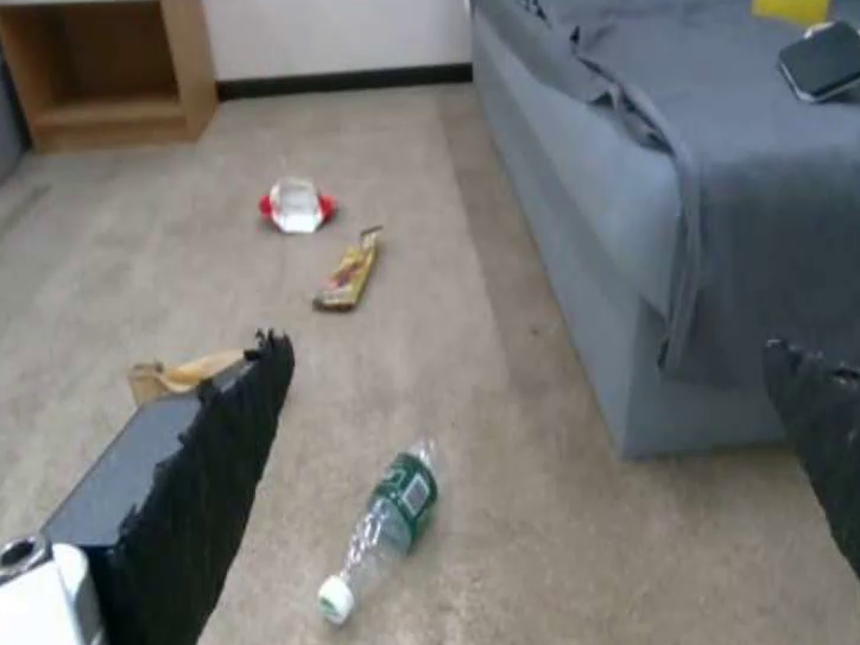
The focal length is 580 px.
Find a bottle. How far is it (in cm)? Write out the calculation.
Pixel: (384, 530)
Opposite edges: (336, 624), (431, 449)
Size in pixels = sqrt((431 - 336)^2 + (624 - 449)^2) = 199 px
Physical size: about 22.1 cm
Depth = focal length * physical size / size in pixels = 580 * 22.1 / 199 = 64.4 cm
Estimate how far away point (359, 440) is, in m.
0.766
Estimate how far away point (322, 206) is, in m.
1.199
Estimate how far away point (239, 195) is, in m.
1.319
